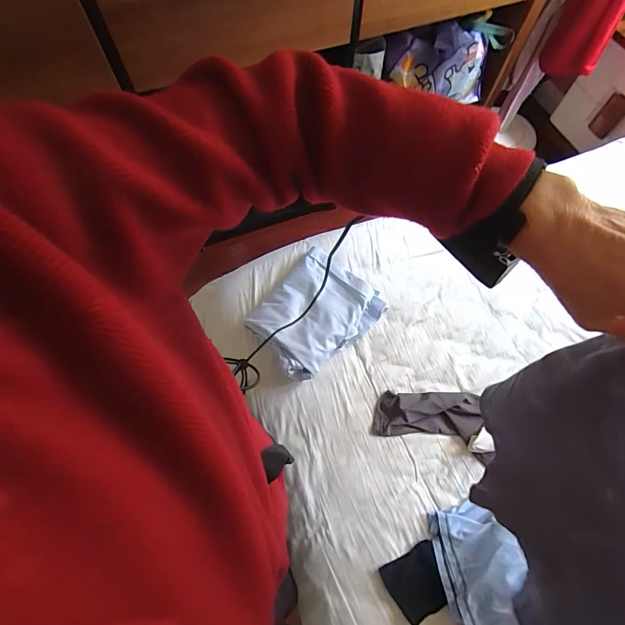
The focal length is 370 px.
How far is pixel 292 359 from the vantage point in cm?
78.7

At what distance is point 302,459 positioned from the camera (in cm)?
76.8

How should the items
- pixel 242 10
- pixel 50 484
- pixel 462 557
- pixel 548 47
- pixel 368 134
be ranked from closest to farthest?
pixel 50 484 → pixel 368 134 → pixel 462 557 → pixel 242 10 → pixel 548 47

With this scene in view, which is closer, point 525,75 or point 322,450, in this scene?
point 322,450

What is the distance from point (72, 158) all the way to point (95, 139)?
0.058ft

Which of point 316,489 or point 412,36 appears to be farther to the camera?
point 412,36

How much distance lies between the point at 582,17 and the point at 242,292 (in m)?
1.55

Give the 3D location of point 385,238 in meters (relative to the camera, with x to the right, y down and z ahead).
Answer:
(0.199, -0.200, 0.996)

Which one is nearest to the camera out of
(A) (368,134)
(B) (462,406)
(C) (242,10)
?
(A) (368,134)

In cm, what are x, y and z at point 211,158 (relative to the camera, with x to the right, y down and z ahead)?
(-6.2, -9.5, 22.6)

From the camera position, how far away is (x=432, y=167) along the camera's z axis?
25.1 cm

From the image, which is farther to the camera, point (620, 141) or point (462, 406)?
point (620, 141)

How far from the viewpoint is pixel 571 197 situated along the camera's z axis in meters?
0.23

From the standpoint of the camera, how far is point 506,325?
89.3cm

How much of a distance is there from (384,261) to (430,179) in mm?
706

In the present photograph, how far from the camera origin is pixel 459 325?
2.939 feet

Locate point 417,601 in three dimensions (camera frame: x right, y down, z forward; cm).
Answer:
(18.9, 51.8, 65.9)

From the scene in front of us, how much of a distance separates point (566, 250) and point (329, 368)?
644 mm

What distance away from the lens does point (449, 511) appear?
72.1 cm

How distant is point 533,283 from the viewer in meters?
0.93

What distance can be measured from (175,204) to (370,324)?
28.06 inches

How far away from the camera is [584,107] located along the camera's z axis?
5.661 ft

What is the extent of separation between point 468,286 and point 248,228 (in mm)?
1123
